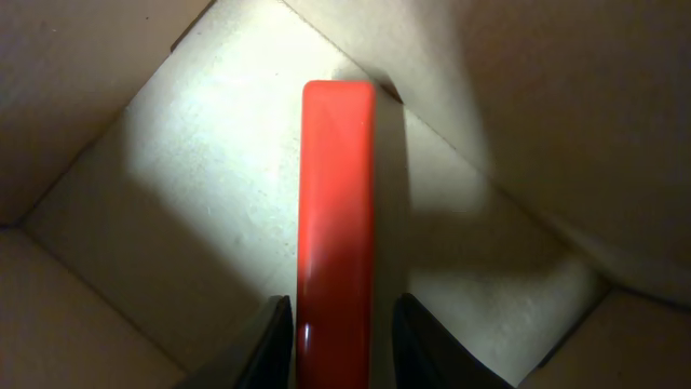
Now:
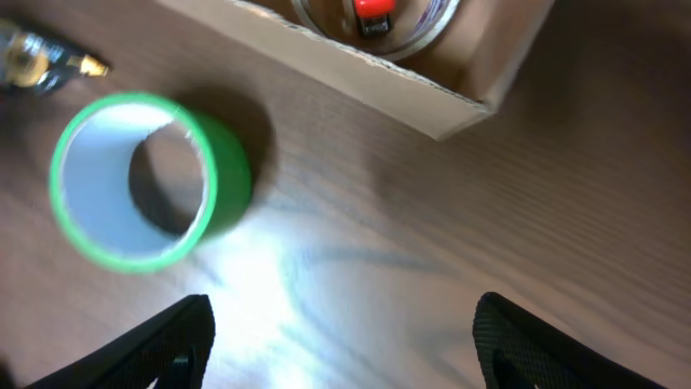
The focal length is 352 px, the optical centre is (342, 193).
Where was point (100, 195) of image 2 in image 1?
out of view
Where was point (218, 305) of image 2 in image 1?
out of view
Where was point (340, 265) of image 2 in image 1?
out of view
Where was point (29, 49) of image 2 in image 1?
out of view
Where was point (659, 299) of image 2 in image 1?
out of view
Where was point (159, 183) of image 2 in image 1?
out of view
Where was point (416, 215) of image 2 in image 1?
out of view
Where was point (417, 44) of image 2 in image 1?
out of view
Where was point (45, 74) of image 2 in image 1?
out of view
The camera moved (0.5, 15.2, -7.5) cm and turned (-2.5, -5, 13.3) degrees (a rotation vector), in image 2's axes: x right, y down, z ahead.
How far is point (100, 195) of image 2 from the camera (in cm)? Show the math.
In image 1: out of view, so can't triangulate
Depth by eye: about 20.0 cm
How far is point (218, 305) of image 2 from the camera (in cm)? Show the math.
In image 1: out of view, so can't triangulate
Depth by eye: about 22.7 cm
